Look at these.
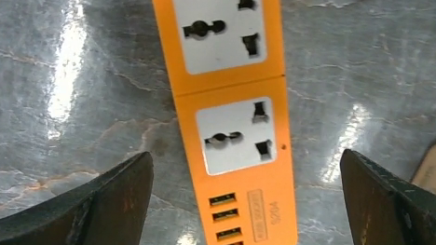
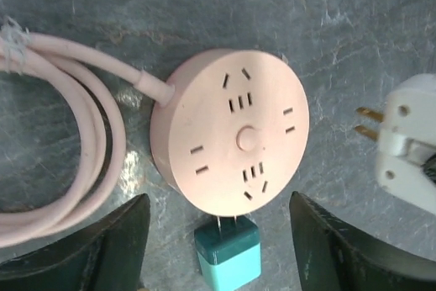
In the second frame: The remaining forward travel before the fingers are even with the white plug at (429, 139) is 1.9 cm.
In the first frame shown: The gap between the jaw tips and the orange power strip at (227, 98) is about 2.8 cm.
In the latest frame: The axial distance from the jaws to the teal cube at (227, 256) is 1.1 cm.
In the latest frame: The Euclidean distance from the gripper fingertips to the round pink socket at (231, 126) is 5.5 cm.
